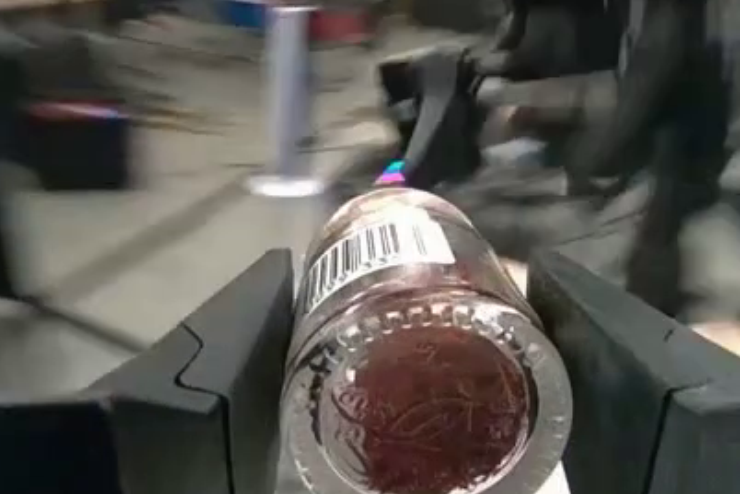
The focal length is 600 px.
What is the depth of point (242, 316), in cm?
7.7
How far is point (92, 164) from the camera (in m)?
2.934
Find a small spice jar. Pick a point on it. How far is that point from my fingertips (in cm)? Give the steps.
Where the fingertips would meet: at (412, 282), depth ≈ 11.0 cm
Small spice jar: at (424, 406), depth ≈ 7.6 cm
Forward = object depth - fingertip depth = 7.6 - 11.0 = -3.4 cm
Right of the fingertips ≈ -0.2 cm
Down from the fingertips ≈ 1.0 cm
Total distance = √(forward² + right² + down²) = √((-3.4)² + (-0.2)² + 1.0²) = 3.5 cm
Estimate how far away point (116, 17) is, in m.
4.401
